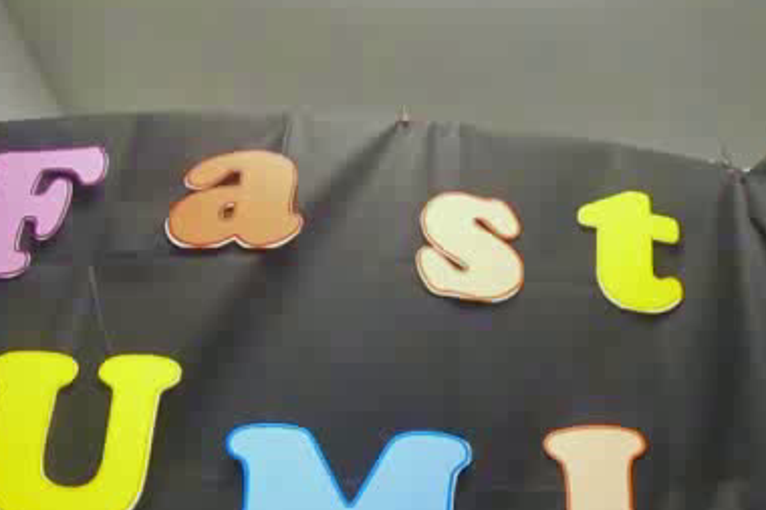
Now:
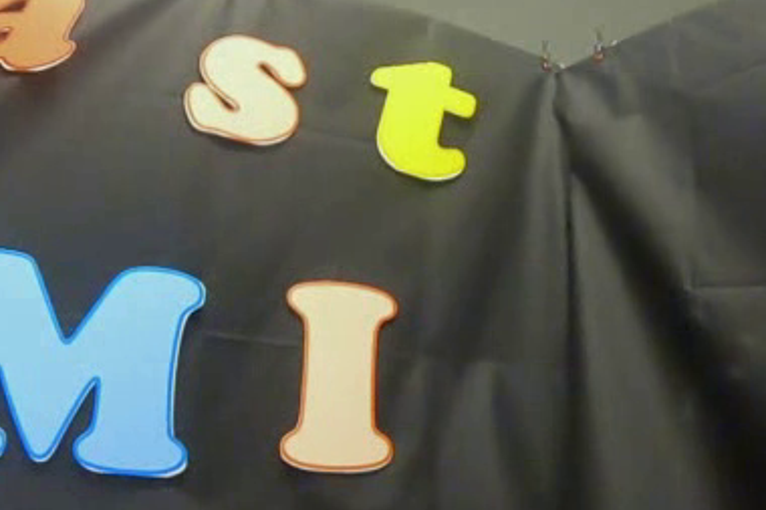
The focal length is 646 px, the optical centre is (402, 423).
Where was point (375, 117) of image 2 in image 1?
[591, 257]
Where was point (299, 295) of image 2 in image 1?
[555, 442]
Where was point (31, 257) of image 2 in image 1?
[306, 429]
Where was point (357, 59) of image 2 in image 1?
[560, 199]
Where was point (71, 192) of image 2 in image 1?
[328, 364]
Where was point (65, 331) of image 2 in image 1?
[347, 496]
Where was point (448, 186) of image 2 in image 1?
[671, 315]
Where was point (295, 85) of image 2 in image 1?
[512, 236]
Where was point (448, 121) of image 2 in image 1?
[658, 250]
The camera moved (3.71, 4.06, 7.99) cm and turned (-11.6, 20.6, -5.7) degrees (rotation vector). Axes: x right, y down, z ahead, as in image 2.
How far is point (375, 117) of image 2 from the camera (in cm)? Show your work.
In image 1: (591, 257)
Lens distortion: too large to triangulate
Depth ≈ 95.7 cm
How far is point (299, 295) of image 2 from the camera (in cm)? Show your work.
In image 1: (555, 442)
Lens distortion: too large to triangulate
Depth ≈ 88.6 cm
